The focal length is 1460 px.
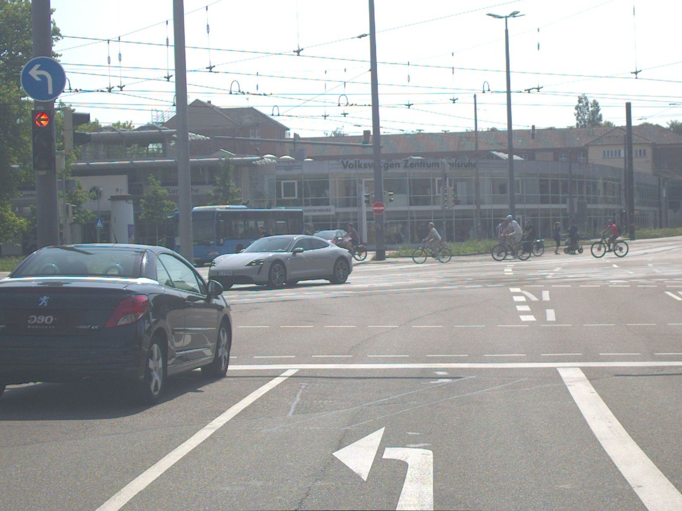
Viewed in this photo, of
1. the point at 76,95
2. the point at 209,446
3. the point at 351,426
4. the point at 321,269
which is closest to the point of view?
the point at 209,446

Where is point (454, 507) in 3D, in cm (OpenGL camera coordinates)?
(61, -136, -792)

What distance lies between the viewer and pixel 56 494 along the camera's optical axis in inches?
332

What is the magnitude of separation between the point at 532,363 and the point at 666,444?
21.1ft

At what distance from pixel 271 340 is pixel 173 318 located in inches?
317

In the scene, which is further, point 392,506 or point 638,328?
point 638,328

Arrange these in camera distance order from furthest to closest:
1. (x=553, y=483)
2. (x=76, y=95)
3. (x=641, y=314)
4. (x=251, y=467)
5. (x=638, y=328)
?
(x=641, y=314)
(x=638, y=328)
(x=76, y=95)
(x=251, y=467)
(x=553, y=483)

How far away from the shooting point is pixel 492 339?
20602 millimetres

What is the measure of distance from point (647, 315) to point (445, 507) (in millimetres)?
18767

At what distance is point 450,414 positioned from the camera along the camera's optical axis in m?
11.8

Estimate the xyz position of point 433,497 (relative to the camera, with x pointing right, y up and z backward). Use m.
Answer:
(0.53, -1.37, -8.33)

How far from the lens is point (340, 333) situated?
2173 cm

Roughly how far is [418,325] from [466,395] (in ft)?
34.2

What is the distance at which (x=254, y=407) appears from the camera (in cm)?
1257

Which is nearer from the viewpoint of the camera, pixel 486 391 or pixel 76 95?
pixel 486 391

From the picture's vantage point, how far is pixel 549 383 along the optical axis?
14.7m

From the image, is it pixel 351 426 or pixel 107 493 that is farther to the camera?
pixel 351 426

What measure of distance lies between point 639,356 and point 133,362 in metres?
7.72

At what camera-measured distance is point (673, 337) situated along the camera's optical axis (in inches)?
817

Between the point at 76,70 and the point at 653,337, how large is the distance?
8868mm

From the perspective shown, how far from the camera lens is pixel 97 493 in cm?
842

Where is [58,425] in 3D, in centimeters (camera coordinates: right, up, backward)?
(-219, -131, -1134)

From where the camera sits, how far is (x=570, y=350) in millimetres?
18543
